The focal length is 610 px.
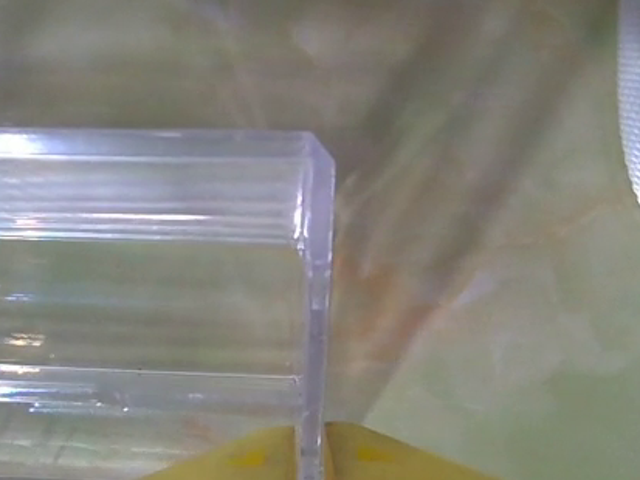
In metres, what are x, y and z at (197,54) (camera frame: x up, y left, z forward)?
(0.037, 0.025, 0.119)

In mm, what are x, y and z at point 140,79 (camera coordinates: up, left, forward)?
(32, 36, 120)

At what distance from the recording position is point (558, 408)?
13.4 centimetres

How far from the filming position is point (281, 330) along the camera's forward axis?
0.13 meters

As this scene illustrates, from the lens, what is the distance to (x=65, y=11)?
0.12 metres

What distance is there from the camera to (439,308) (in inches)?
5.09

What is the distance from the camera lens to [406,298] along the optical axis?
12.9 cm

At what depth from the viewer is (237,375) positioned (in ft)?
0.43

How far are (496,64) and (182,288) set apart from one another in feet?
0.26

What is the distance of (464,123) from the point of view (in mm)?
122

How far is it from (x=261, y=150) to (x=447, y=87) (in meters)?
0.04

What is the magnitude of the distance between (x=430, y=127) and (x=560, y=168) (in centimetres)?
2.8

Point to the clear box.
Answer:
(62,296)

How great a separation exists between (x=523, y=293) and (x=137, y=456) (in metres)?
0.09

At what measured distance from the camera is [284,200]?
0.12 m
